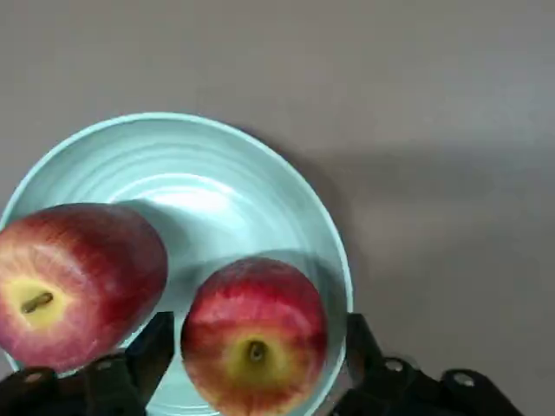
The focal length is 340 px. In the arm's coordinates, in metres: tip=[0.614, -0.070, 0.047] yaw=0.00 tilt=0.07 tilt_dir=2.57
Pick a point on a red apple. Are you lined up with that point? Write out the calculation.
Red apple: pixel (255, 334)
Where the gripper would land: (261, 321)
Error right in the picture: about 0.000 m
Error up in the picture: about 0.002 m
Picture right, in the arm's axes = (cos(yaw), sin(yaw)) = (cos(0.00), sin(0.00)) = (1.000, 0.000)
Picture up, in the arm's axes = (-sin(yaw), cos(yaw)) = (0.000, 1.000)
Move = error right * picture right + error up * picture up = 0.000 * (1.000, 0.000) + 0.002 * (0.000, 1.000) = (0.000, 0.002) m
New position = tip + move = (0.614, -0.070) + (0.000, 0.002) = (0.614, -0.068) m
Distance to move = sqrt(0.000^2 + 0.002^2) = 0.002 m
Lined up (within 0.02 m)? 0.002 < 0.02, so yes
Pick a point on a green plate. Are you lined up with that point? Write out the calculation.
Green plate: pixel (224, 199)
Where the gripper would land: (261, 321)
Error right in the picture: about -0.025 m
Error up in the picture: about 0.055 m
Picture right, in the arm's axes = (cos(yaw), sin(yaw)) = (cos(0.00), sin(0.00)) = (1.000, 0.000)
Picture up, in the arm's axes = (-sin(yaw), cos(yaw)) = (0.000, 1.000)
Move = error right * picture right + error up * picture up = -0.025 * (1.000, 0.000) + 0.055 * (0.000, 1.000) = (-0.025, 0.055) m
New position = tip + move = (0.614, -0.070) + (-0.025, 0.055) = (0.589, -0.015) m
Distance to move = sqrt((-0.025)^2 + 0.055^2) = 0.060 m
Lined up (within 0.02 m)? 0.060 >= 0.02, so no
